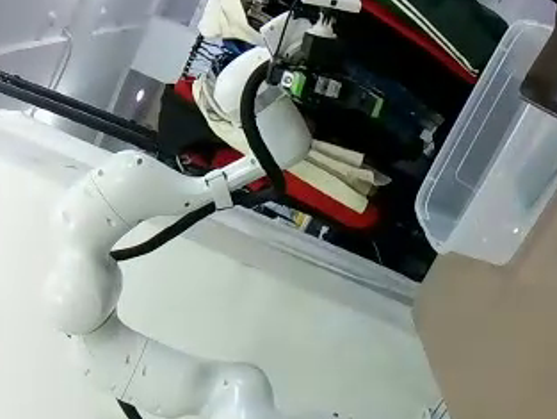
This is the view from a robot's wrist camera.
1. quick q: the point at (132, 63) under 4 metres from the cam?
No
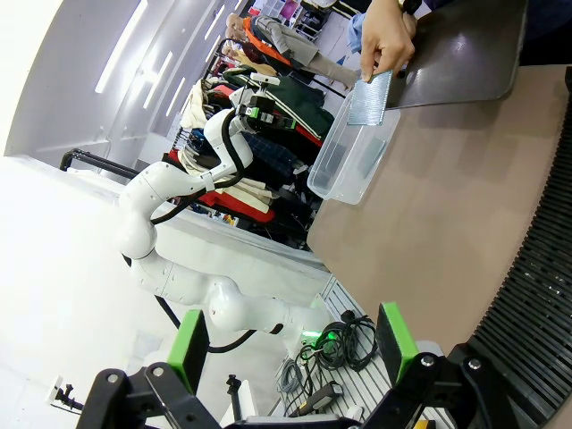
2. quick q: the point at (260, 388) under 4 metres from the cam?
Yes
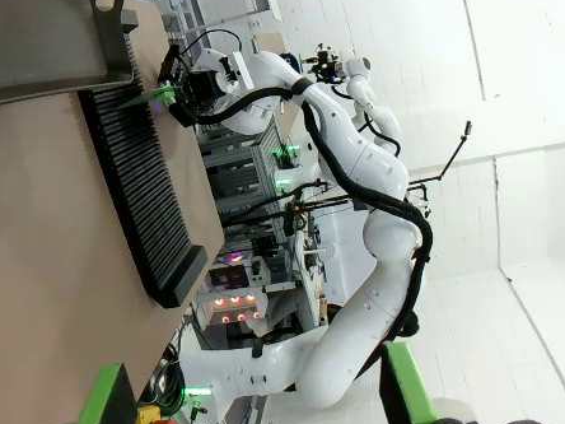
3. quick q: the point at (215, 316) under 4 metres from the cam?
Yes
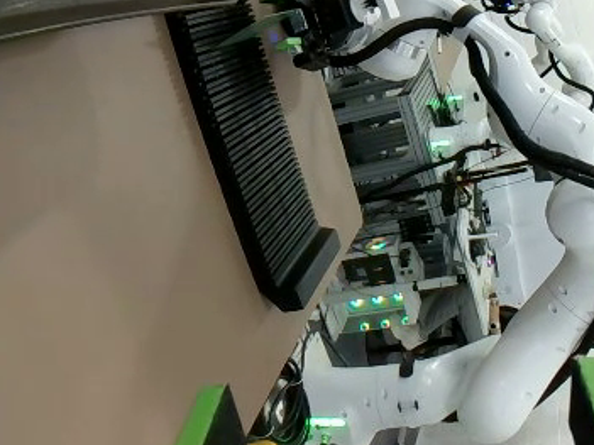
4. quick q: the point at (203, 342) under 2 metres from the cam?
Yes
